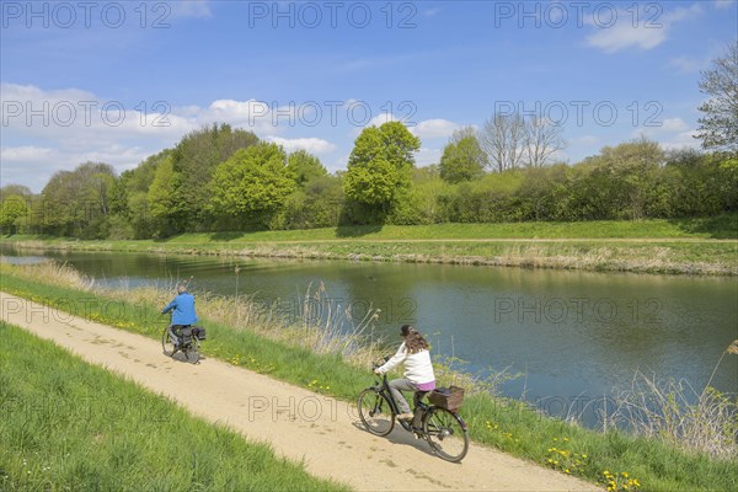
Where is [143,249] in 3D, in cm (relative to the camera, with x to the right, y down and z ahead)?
(-2827, 39, 6769)

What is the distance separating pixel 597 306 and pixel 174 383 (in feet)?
57.3

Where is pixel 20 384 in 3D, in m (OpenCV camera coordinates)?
(-4.87, 1.93, 7.55)

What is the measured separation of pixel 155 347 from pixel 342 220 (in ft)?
157

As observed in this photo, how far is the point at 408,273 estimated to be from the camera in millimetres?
35469

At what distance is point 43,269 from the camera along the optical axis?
31.3 m

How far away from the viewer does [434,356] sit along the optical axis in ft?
48.8

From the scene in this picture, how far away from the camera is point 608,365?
14.6m

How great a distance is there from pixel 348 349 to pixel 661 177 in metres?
34.6

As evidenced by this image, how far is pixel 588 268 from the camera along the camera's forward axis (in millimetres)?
32938

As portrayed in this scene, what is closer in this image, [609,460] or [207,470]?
[207,470]

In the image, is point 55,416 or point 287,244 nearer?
point 55,416

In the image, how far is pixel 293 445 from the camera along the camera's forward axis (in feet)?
23.6

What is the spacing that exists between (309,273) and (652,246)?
865 inches

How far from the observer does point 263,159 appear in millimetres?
66312

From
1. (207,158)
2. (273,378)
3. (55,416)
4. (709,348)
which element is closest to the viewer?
(55,416)

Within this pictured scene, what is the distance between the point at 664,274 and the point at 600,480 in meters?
27.0

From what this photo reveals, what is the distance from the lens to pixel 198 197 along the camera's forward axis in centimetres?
7175

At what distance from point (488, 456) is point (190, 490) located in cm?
392

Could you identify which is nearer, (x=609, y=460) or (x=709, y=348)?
(x=609, y=460)

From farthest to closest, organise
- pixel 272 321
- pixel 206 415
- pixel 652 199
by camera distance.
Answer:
pixel 652 199
pixel 272 321
pixel 206 415

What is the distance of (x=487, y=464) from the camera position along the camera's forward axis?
6785 millimetres

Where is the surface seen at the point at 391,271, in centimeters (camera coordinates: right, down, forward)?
(157, 174, 3722)
